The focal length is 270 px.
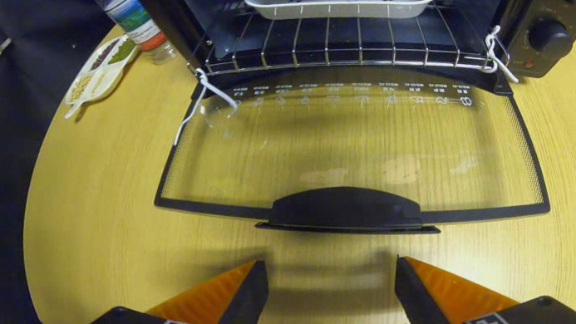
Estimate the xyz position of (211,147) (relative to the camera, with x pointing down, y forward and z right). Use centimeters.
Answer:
(-1.4, 22.9, -6.8)

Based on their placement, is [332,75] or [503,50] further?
[332,75]

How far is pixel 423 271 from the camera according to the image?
0.370 feet

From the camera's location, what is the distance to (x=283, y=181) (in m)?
0.201

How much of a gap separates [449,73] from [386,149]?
9.4cm

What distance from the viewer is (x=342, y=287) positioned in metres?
0.161

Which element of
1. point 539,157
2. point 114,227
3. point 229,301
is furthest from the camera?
point 114,227

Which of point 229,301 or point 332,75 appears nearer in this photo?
point 229,301

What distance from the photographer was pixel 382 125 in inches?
7.84

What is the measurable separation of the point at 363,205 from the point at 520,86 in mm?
209

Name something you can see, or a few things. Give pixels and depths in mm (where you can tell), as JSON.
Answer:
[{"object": "door handle", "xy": [347, 211], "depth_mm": 176}, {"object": "toaster oven", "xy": [552, 12]}, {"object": "dropped glass door", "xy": [352, 149]}]

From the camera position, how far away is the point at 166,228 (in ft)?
0.694

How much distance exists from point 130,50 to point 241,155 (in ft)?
1.062

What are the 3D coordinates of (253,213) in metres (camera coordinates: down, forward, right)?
(0.043, 0.194, -0.026)

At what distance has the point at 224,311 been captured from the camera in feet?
0.306

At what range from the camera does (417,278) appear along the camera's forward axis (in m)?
0.107

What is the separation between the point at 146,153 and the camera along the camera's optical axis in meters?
0.251

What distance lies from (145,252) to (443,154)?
0.895ft
